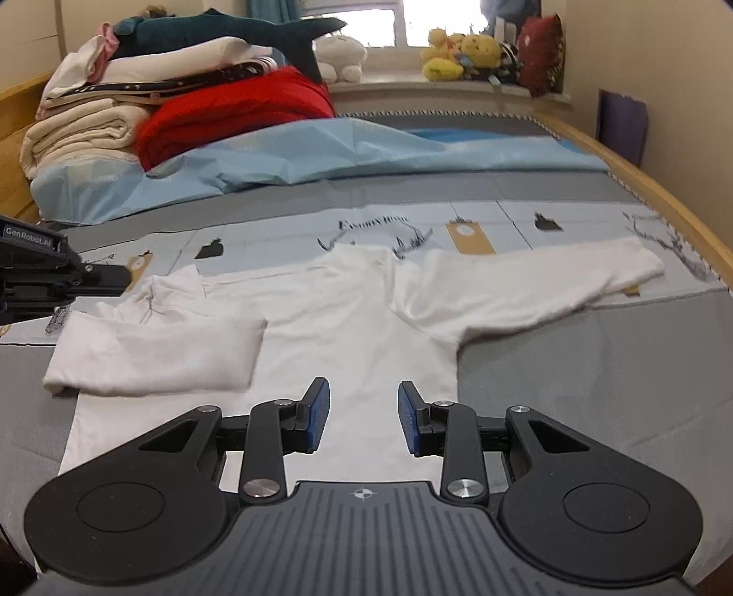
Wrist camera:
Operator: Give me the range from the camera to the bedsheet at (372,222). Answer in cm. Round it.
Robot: 58cm
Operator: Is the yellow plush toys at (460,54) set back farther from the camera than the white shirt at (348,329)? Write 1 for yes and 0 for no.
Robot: 1
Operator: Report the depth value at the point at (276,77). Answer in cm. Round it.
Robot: 80cm
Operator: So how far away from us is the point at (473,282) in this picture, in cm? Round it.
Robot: 44cm
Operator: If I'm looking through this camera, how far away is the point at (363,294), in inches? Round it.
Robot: 17in
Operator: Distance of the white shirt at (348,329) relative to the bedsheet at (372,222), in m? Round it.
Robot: 0.25m
